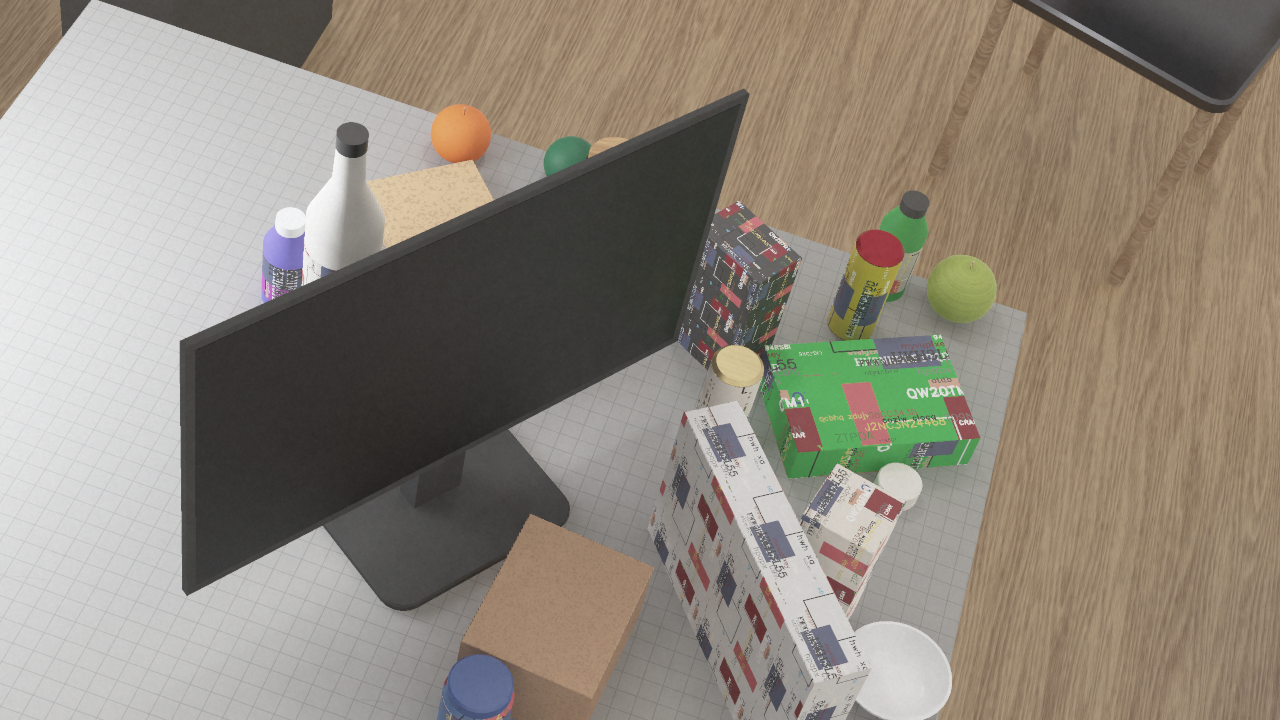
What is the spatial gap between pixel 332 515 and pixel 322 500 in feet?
0.122

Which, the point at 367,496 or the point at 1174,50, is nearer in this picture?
the point at 367,496

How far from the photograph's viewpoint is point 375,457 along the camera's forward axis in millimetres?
1801

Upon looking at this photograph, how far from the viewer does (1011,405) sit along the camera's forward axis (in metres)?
3.330

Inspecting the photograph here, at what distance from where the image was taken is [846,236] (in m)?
3.511

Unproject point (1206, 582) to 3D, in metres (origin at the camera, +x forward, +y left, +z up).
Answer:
(3.168, -0.900, -0.353)

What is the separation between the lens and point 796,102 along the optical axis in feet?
12.161

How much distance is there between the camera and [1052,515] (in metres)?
3.199

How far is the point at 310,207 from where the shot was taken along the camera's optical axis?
192.2cm

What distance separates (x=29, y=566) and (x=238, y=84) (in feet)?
2.215

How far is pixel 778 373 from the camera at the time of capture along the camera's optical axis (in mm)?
2085

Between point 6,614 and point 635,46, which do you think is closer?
point 6,614

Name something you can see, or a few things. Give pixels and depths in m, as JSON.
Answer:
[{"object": "can", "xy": [865, 285], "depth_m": 2.118}, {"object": "cylinder", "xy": [900, 482], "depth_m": 2.055}]

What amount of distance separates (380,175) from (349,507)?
1.710 ft

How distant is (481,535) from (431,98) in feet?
5.718

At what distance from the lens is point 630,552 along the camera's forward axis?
197.1cm

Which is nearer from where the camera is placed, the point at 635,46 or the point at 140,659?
the point at 140,659

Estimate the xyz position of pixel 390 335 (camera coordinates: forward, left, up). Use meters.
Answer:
(1.668, 0.209, 0.020)
